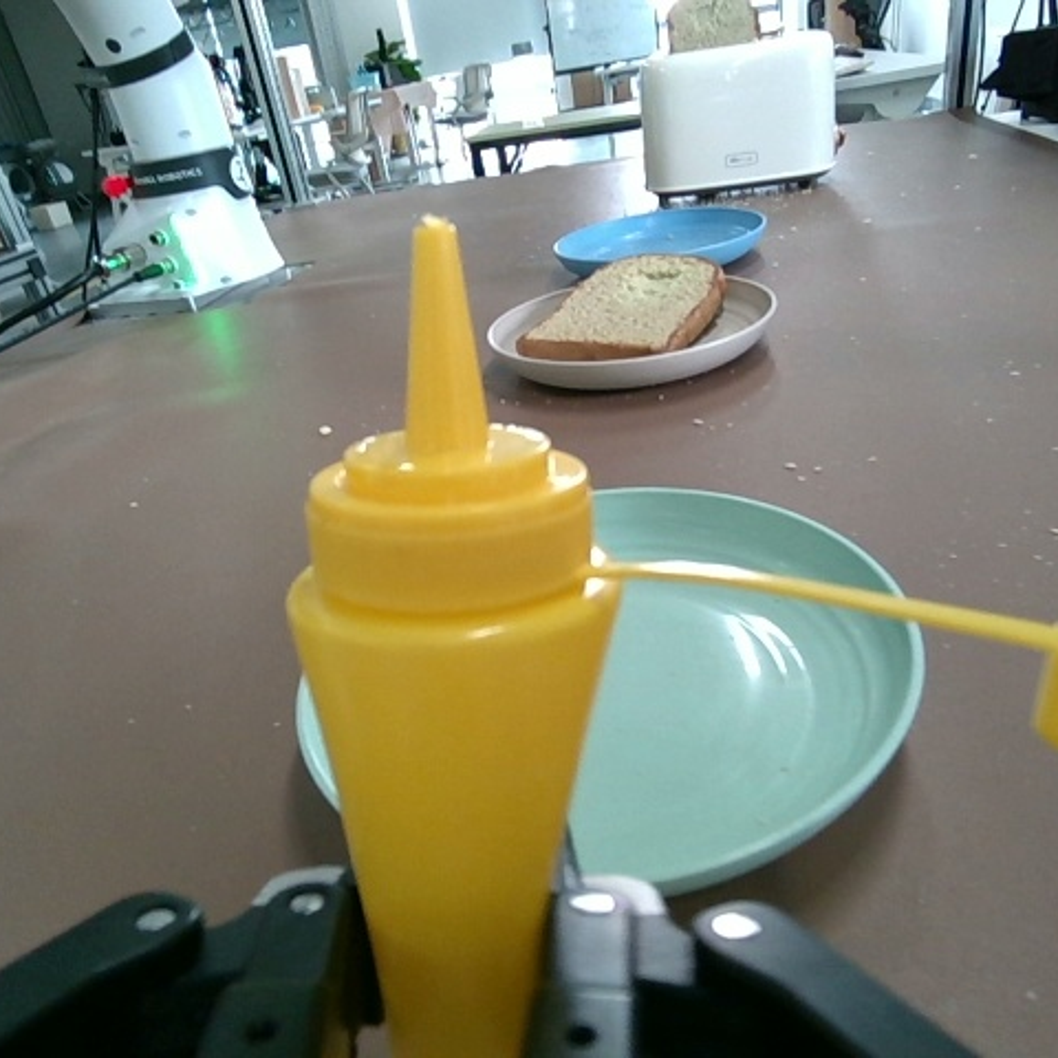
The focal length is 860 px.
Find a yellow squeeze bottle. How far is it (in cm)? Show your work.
Pixel: (452, 607)
Edges: (289, 611), (597, 676)
Apparent size = √((597 - 289)² + (676 - 611)²) = 315 px
True size ≈ 3.6 cm
Depth = focal length · true size / apparent size = 860 · 3.6 / 315 = 9.8 cm
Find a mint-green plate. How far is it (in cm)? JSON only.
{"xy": [750, 715], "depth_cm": 26.6}
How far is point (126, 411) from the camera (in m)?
0.651
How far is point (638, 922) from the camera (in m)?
0.121
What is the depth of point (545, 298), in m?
0.659
